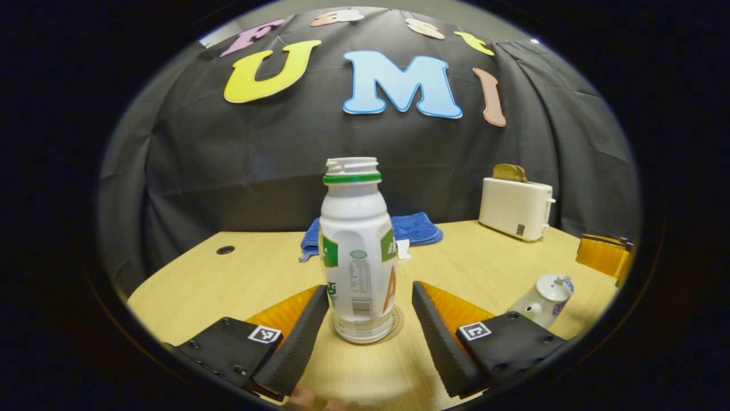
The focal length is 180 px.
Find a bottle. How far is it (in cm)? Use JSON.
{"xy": [358, 252], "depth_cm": 10.7}
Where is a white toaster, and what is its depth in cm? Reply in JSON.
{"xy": [515, 201], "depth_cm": 36.2}
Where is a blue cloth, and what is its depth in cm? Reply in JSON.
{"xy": [414, 227], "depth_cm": 44.8}
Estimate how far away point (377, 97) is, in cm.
44.4
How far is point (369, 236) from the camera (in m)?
0.106
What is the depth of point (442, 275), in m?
0.273
